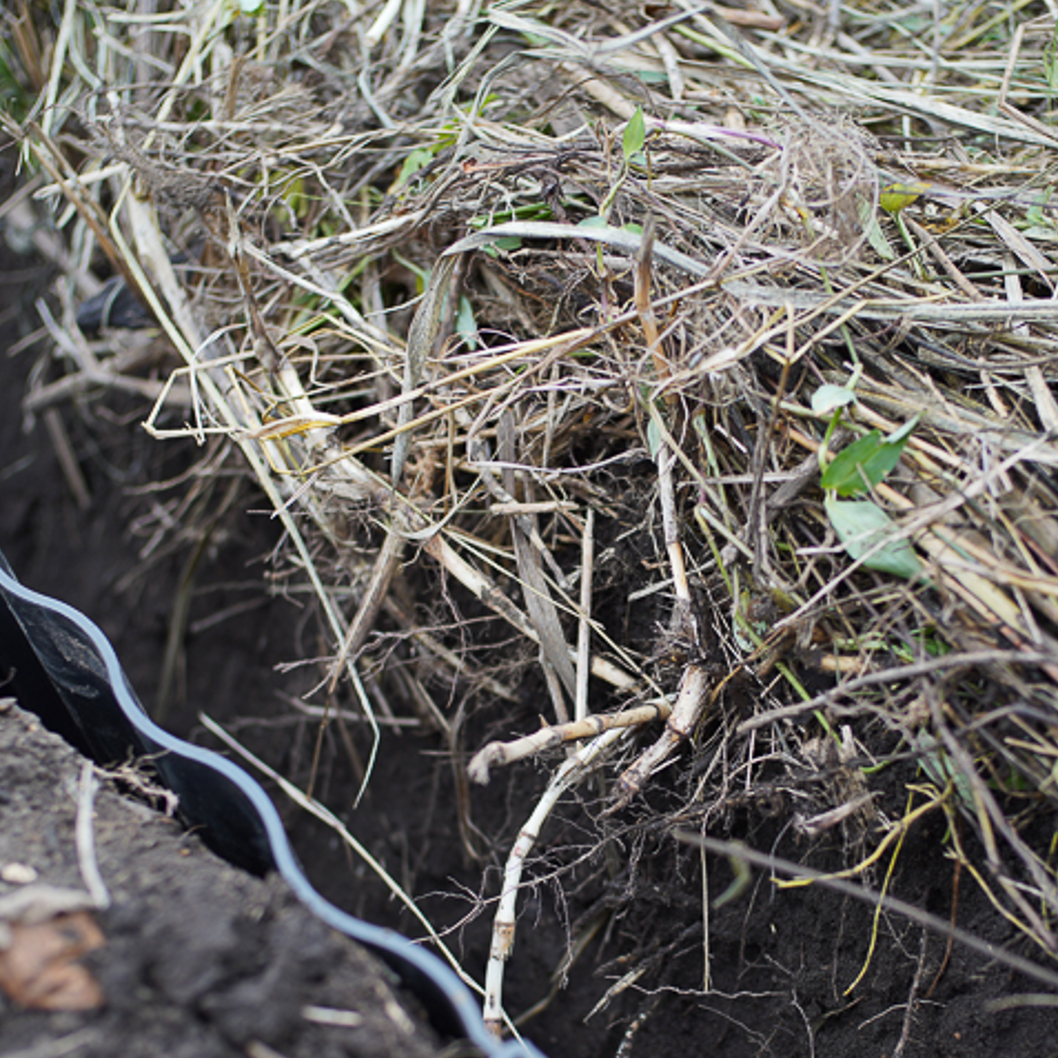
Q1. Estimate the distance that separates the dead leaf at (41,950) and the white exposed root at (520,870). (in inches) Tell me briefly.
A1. Roughly 6.9 in in a straight line.

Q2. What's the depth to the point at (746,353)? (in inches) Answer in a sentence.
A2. I'd estimate 20.7 in.

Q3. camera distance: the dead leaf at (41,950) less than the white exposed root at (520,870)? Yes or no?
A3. Yes.

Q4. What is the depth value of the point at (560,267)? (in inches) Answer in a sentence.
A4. That's 23.5 in.

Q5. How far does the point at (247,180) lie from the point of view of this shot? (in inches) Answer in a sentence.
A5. It's roughly 26.6 in from the lens.

